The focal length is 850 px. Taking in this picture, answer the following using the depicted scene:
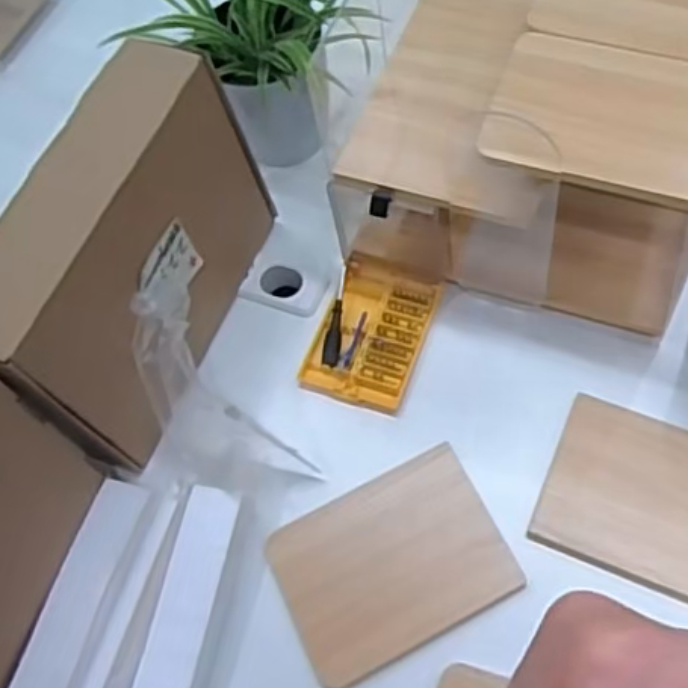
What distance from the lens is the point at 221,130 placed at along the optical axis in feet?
2.655

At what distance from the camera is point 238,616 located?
2.638 ft

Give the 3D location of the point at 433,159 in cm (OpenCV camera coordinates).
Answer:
(8.5, -17.4, 78.9)

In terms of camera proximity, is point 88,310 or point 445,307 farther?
point 445,307

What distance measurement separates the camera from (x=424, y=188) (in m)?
0.792

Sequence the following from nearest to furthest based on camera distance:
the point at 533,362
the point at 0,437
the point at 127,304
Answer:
the point at 0,437, the point at 127,304, the point at 533,362

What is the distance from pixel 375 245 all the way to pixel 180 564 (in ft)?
1.257

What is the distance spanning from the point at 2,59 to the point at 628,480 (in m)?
0.950

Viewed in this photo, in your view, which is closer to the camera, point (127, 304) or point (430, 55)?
point (127, 304)

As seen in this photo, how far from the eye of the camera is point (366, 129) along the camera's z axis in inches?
31.92

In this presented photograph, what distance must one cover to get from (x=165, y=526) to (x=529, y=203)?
44.2 cm

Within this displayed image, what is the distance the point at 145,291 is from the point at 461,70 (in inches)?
15.13

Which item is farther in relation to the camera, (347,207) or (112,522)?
(347,207)

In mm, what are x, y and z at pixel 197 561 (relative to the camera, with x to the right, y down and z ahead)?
(-127, 191, 779)

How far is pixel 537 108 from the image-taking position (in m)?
0.733

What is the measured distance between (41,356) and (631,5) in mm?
597

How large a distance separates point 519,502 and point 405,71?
442 millimetres

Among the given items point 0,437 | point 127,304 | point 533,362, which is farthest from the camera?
point 533,362

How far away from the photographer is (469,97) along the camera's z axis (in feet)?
2.706

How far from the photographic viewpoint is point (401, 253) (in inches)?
36.46

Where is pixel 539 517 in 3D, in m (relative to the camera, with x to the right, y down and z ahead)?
(0.183, 0.162, 0.795)

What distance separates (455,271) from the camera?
893 millimetres

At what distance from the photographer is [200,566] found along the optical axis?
779mm
